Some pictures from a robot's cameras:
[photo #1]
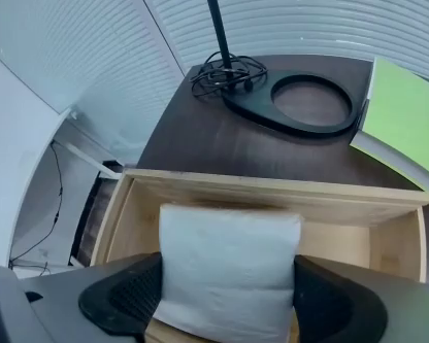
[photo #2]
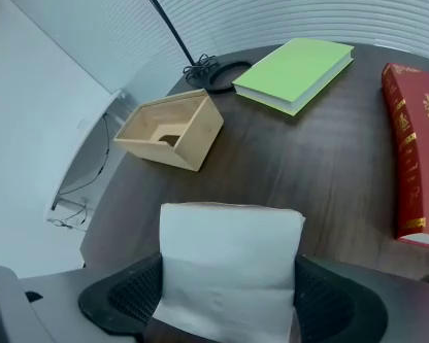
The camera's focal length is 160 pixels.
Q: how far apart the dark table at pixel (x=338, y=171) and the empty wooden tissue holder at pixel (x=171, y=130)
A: 34.8 cm
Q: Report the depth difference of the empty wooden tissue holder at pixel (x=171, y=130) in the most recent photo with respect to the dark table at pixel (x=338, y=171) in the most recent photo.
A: 21.1 cm
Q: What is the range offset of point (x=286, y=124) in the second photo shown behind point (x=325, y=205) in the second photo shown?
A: 7.7 cm
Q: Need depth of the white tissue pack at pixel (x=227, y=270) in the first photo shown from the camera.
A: 7.2 cm
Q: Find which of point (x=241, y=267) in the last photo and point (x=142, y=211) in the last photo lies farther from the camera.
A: point (x=142, y=211) in the last photo
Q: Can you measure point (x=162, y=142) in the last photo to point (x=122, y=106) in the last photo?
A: 157.6 cm
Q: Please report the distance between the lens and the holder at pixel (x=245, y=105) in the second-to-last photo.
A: 21.0 cm
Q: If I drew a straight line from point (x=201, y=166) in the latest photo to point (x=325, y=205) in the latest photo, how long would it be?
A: 19.7 cm
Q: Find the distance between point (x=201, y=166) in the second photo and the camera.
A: 27.2 cm
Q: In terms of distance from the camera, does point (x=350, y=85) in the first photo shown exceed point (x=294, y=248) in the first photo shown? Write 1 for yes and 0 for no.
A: 1
